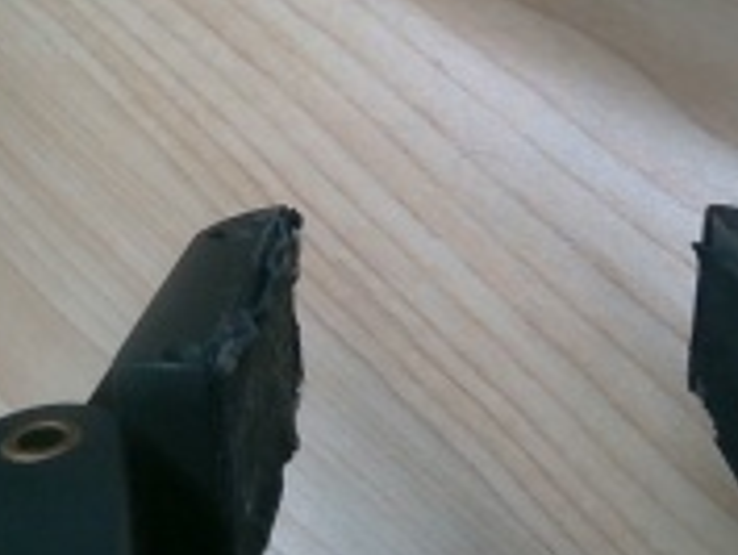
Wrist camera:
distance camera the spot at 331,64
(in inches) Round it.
7 inches
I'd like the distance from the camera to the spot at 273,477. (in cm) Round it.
9 centimetres
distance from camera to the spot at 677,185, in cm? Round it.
14 centimetres
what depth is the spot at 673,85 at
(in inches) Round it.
6 inches
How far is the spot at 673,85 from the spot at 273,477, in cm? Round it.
10 centimetres
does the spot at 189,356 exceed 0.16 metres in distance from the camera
no
